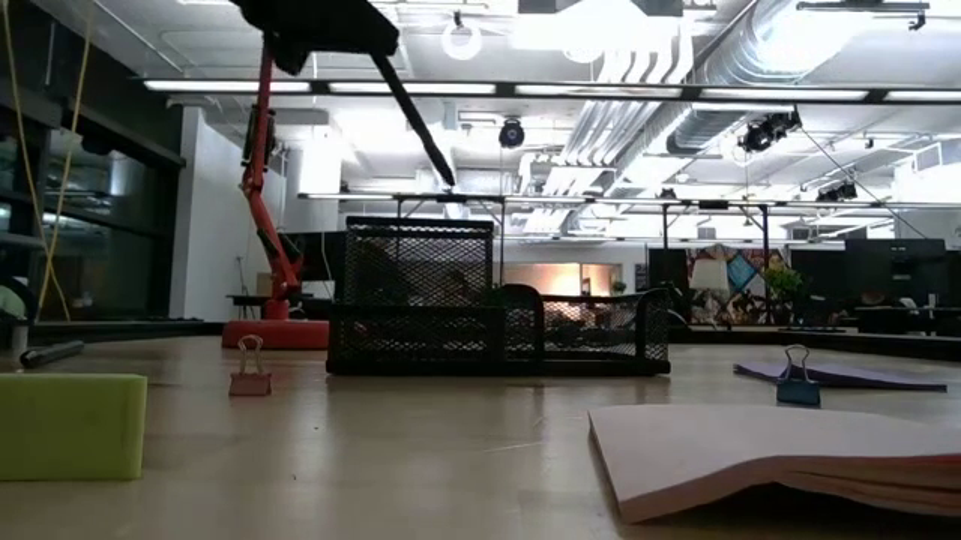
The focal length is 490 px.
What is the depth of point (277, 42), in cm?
39.1
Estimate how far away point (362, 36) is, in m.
0.34
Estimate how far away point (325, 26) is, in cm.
32.6
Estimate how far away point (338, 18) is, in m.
0.32
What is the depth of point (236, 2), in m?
0.33
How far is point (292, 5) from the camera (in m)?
0.31
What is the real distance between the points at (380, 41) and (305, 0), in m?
0.05
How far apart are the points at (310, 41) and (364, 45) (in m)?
0.04
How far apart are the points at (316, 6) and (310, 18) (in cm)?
0.8
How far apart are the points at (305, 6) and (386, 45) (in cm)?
6.0
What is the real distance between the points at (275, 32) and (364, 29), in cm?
8.1
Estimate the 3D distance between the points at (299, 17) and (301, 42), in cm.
3.7
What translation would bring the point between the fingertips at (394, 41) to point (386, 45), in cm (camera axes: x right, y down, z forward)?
-0.6, 0.2, 0.3
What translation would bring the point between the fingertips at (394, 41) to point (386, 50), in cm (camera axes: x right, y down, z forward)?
-0.6, 0.5, 0.4
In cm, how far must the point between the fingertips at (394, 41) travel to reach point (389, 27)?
1.1
